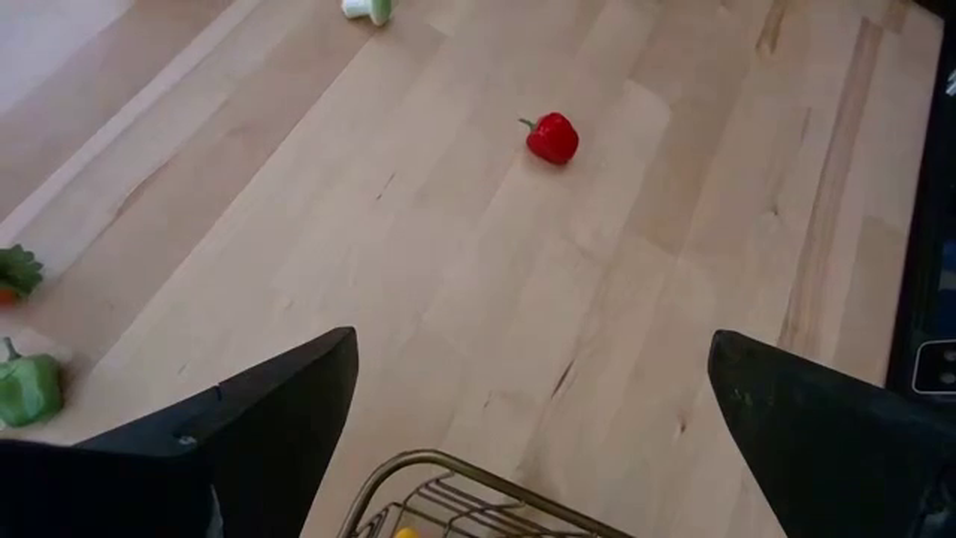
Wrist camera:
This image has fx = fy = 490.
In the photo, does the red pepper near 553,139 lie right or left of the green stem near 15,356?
right
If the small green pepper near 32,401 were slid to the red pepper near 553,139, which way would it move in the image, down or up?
up
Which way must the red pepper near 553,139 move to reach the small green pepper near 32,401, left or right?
left
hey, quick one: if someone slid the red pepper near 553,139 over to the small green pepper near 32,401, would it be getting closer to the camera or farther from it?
closer
